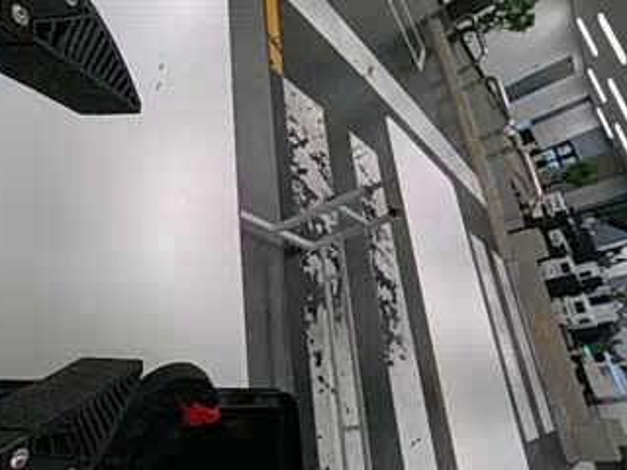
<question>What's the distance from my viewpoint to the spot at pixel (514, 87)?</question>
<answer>Roughly 976 centimeters from the viewpoint.</answer>
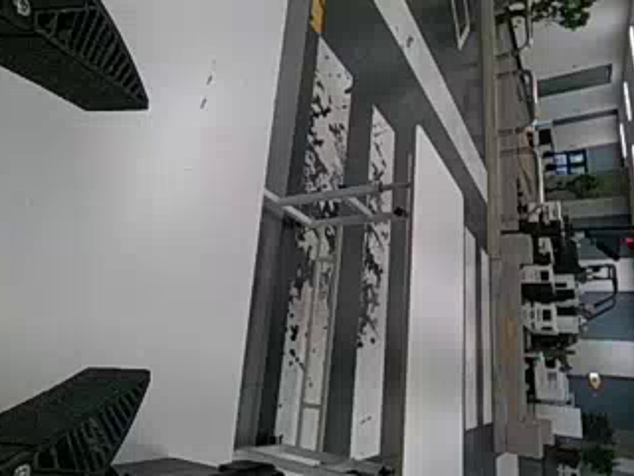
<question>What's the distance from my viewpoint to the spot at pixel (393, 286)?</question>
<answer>Roughly 305 centimeters from the viewpoint.</answer>
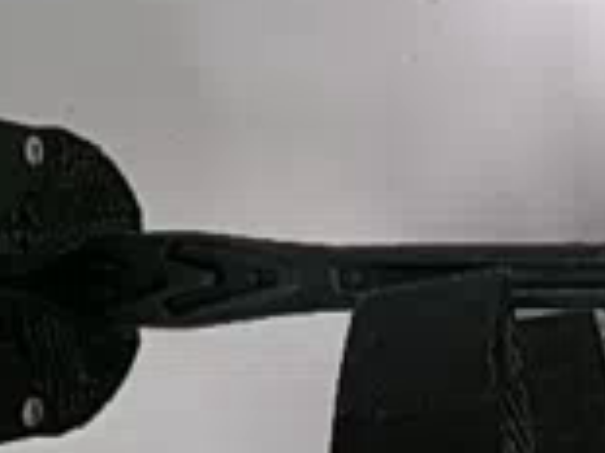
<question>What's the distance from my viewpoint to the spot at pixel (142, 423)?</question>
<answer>Roughly 38 centimeters from the viewpoint.</answer>
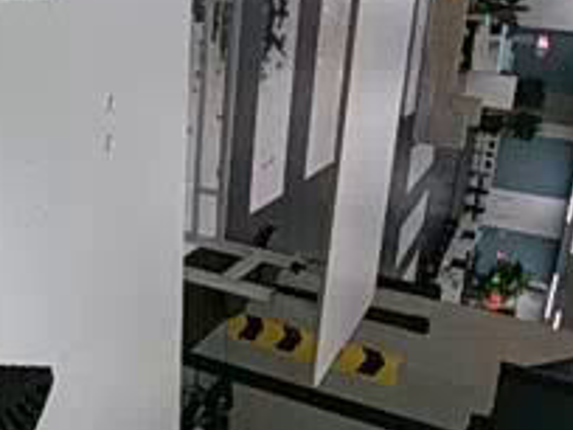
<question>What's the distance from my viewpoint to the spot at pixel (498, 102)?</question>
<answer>Roughly 970 centimeters from the viewpoint.</answer>
